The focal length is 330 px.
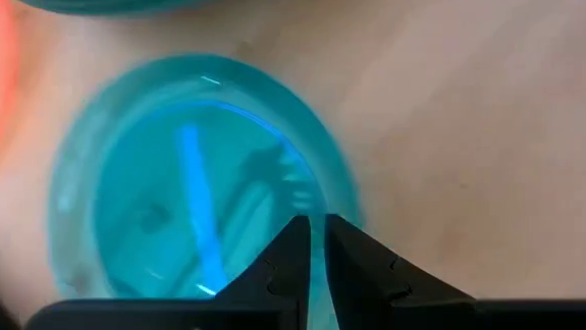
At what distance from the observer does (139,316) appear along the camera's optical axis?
0.110 ft

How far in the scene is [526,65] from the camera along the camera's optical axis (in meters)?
0.116

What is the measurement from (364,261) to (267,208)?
7.1cm

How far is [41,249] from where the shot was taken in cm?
16.1

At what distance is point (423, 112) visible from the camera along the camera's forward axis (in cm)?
12.3

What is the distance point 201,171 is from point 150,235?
0.039m

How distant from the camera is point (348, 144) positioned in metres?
0.129

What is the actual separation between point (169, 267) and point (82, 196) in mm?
57

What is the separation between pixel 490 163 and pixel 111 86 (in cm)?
16.3

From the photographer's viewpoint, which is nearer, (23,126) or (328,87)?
(328,87)

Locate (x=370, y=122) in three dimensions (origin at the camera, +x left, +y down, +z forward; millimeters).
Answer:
(-29, -16, 127)

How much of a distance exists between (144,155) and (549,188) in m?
0.160

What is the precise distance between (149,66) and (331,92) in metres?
0.083

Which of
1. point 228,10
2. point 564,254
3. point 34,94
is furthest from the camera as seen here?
point 34,94

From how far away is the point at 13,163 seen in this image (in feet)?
0.536

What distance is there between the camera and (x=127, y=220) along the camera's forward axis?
14.9 centimetres

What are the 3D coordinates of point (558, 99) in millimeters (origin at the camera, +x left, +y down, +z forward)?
(-90, -22, 114)

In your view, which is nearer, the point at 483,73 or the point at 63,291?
the point at 483,73

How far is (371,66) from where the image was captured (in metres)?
0.126

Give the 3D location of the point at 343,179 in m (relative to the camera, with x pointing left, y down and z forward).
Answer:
(-0.020, 0.006, 0.131)

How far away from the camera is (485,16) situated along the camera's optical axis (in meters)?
0.118

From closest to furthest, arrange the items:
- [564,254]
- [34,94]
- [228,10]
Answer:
1. [564,254]
2. [228,10]
3. [34,94]
